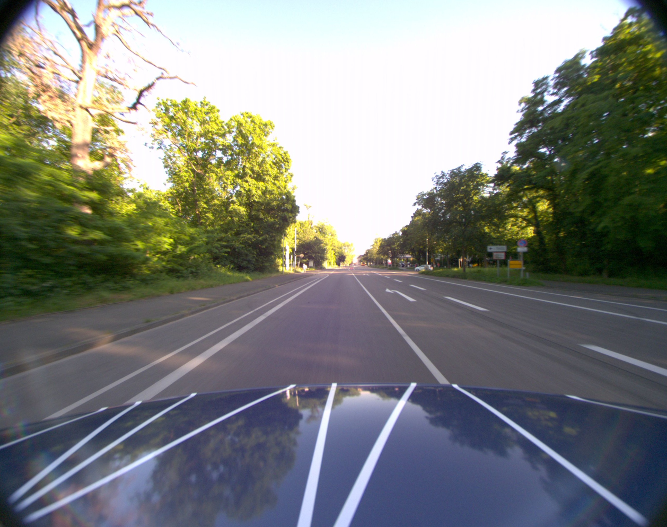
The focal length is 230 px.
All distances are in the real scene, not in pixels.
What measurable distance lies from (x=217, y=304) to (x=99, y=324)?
147 inches

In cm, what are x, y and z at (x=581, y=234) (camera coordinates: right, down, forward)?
(1893, -246, 1795)

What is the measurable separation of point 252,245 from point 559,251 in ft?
102

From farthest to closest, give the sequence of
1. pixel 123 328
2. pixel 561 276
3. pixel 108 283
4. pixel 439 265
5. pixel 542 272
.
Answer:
pixel 439 265
pixel 542 272
pixel 561 276
pixel 108 283
pixel 123 328

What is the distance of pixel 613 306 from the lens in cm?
938

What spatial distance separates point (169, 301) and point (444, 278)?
24.9 meters

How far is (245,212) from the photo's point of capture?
27.5m

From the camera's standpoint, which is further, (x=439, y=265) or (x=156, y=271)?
(x=439, y=265)

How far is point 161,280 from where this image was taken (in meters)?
11.6

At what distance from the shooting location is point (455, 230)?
22.9m

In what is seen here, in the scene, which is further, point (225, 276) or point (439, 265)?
point (439, 265)

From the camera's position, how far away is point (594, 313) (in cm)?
757

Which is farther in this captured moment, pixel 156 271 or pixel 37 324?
pixel 156 271

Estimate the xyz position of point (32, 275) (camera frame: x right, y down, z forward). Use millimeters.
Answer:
(-9857, 315, 7624)

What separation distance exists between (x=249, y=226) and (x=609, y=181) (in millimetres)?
28443

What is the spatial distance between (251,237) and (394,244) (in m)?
47.2

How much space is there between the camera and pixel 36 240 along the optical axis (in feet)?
22.7

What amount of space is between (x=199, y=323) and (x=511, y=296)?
13488 millimetres

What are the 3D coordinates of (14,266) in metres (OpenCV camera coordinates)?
(-9.75, 0.01, 7.13)

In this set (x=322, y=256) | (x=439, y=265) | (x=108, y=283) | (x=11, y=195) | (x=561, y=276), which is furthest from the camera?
(x=322, y=256)

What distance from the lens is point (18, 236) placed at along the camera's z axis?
22.1ft

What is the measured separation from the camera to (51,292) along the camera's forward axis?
311 inches

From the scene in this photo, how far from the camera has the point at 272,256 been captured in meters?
33.3
